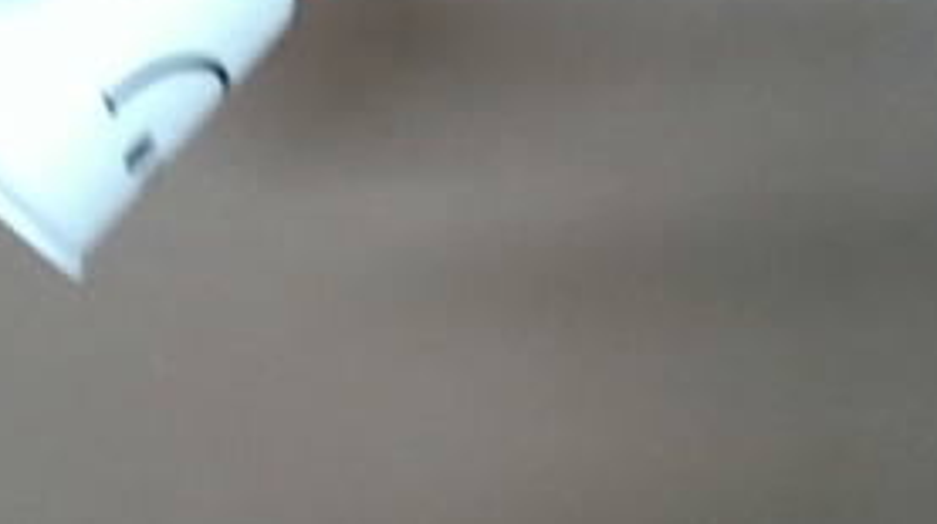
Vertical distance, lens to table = 22 inches
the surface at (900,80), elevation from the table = 0 inches
